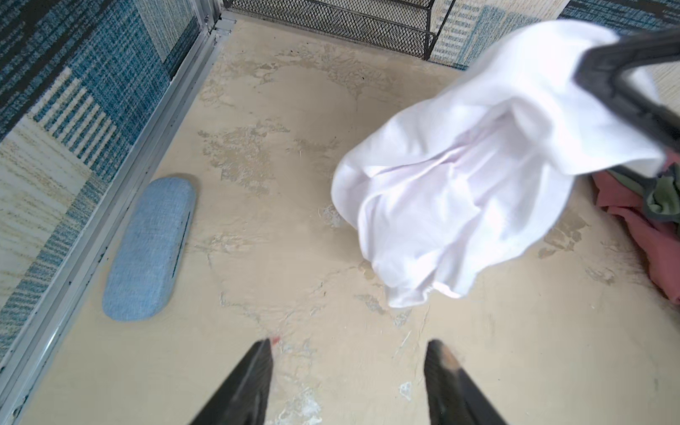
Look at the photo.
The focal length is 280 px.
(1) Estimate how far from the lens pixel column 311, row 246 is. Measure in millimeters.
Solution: 381 millimeters
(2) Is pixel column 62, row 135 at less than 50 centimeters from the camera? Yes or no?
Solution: yes
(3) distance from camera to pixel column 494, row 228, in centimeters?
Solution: 16.0 centimeters
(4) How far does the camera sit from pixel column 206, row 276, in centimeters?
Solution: 35.3 centimeters
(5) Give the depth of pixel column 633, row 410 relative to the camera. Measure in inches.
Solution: 13.8 inches
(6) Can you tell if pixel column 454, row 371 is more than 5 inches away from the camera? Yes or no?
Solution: no
